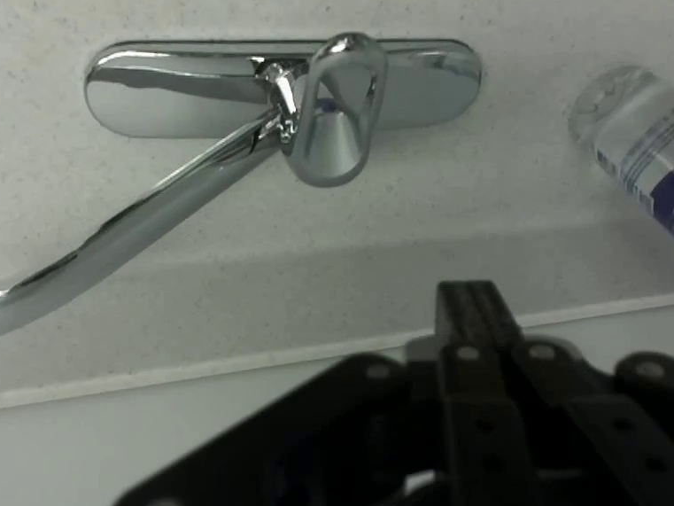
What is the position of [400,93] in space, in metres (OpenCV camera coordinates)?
(0.043, -0.107, 0.435)

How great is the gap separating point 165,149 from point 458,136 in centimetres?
21.1

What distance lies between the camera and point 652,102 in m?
0.463

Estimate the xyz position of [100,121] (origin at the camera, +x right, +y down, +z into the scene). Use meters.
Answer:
(-0.142, -0.079, 0.391)

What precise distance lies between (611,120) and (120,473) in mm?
409

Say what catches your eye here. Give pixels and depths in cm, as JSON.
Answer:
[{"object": "faucet nozzle", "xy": [111, 232], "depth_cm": 32.0}, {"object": "backsplash", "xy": [270, 302], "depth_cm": 46.2}, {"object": "oval base plate", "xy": [173, 89], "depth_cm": 38.8}, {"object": "separate lever handle", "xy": [337, 111], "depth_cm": 30.4}]

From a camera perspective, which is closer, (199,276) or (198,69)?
(198,69)

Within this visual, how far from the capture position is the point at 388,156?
0.477 meters

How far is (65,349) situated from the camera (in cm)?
41.3

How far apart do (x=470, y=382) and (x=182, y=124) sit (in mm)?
327

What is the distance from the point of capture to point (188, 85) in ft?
1.273

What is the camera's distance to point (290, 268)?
49.3 cm

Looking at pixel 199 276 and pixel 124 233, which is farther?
pixel 199 276

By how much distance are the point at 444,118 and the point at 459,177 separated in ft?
0.218

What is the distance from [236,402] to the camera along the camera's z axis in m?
0.406

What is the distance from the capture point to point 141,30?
0.370 m

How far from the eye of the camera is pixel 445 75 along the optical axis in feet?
1.427

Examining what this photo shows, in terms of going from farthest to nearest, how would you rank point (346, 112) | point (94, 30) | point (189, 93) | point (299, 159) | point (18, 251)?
point (18, 251), point (189, 93), point (94, 30), point (299, 159), point (346, 112)
